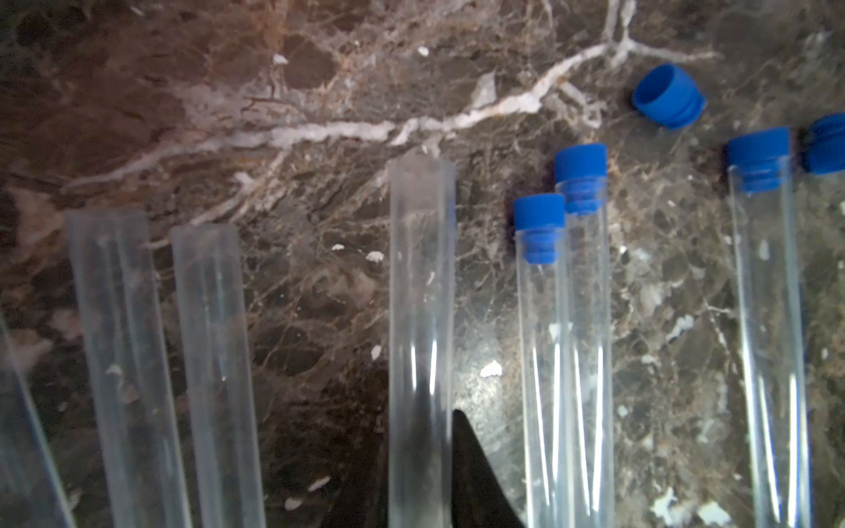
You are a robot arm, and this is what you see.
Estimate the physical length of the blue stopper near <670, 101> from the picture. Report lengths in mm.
23
